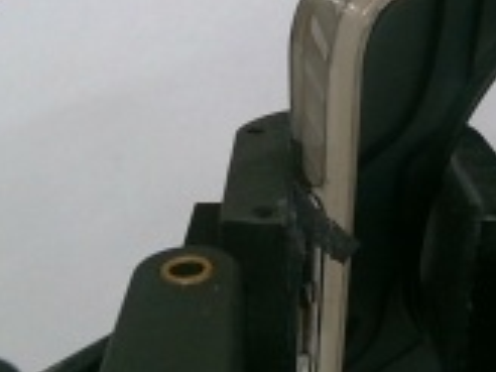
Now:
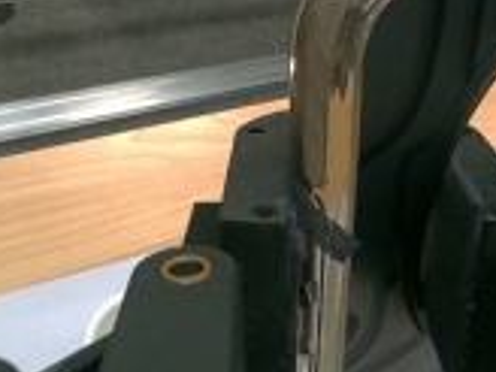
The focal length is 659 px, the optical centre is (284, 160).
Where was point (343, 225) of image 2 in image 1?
moved
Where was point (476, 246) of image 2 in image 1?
on the gripper
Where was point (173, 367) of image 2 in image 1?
on the gripper
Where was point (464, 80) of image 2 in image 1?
on the gripper
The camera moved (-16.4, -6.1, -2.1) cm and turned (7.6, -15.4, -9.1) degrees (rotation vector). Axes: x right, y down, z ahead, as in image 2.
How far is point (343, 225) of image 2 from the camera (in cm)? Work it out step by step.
Same point in image 1: it moved, so can't triangulate
Depth by eye ≈ 8.0 cm
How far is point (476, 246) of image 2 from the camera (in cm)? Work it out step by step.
Same point in image 1: it moves with the camera, so can't triangulate
Depth by eye ≈ 7.6 cm
